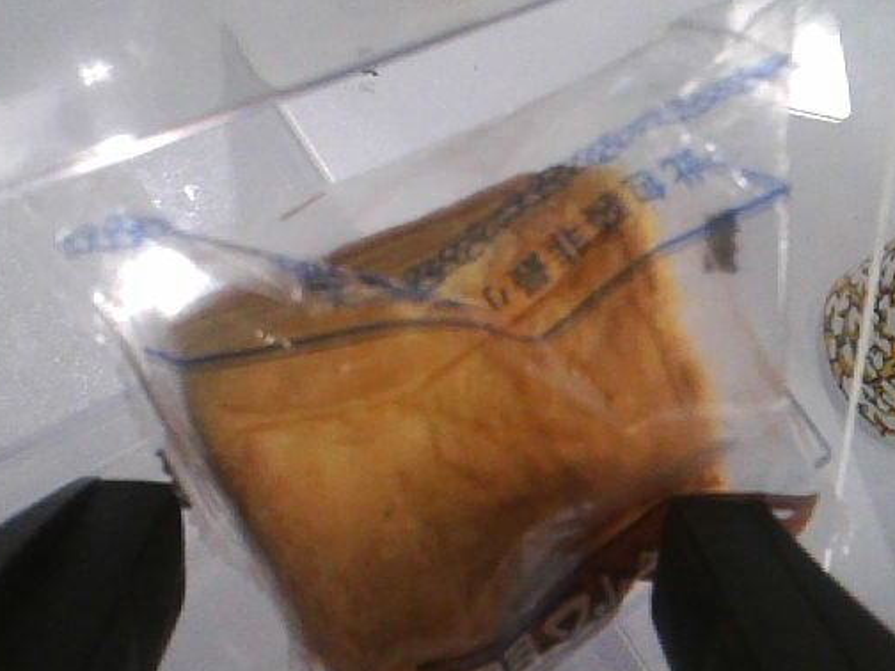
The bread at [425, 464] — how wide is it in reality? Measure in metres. Approximately 0.063 m.
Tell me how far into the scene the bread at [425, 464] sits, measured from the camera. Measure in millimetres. Depth: 102 mm.
